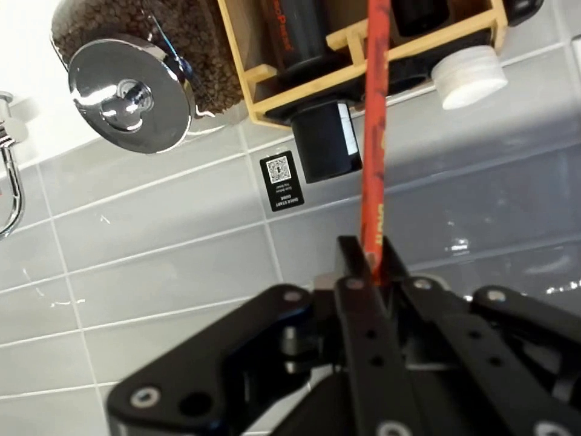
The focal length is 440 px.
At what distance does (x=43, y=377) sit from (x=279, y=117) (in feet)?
2.292

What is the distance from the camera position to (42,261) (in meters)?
0.794

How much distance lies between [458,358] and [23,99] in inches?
33.92

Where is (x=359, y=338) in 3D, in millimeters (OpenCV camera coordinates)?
(15, 26, 96)

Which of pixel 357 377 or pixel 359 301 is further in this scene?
pixel 359 301

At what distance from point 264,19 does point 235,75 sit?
2.93 inches

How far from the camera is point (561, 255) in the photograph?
503 mm

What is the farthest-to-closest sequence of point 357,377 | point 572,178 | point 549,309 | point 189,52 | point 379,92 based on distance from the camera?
1. point 572,178
2. point 189,52
3. point 379,92
4. point 549,309
5. point 357,377

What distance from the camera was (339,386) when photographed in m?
0.092

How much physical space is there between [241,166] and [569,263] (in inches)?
16.48

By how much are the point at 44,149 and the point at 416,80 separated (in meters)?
0.631

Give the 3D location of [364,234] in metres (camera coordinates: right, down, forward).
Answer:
(0.027, 0.006, 0.163)

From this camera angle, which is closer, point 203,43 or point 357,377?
point 357,377

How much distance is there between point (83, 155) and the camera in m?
0.730

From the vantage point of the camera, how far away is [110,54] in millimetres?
424

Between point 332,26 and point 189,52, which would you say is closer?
point 189,52

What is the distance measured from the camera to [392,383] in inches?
3.20

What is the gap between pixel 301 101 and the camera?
466mm

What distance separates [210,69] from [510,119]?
1.111 ft

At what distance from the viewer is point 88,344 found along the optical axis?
2.545 feet

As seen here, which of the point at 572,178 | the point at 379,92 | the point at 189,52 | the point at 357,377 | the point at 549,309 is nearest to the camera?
the point at 357,377

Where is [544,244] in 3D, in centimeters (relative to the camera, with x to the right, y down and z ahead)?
(28.6, 3.0, 50.8)

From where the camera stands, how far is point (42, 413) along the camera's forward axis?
0.840 m
